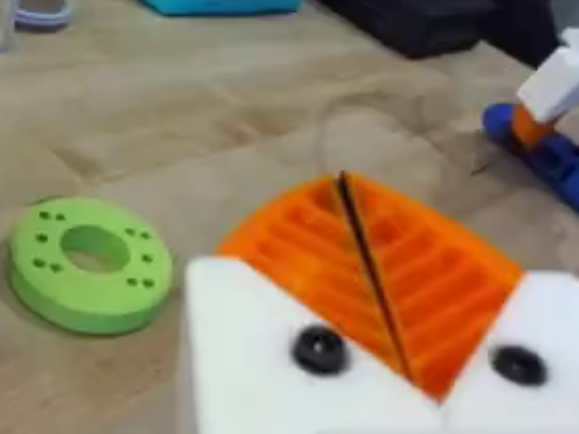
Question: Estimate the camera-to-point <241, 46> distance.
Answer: 72.3cm

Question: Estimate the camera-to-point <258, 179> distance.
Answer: 54.4cm

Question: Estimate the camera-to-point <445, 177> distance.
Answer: 66.0cm

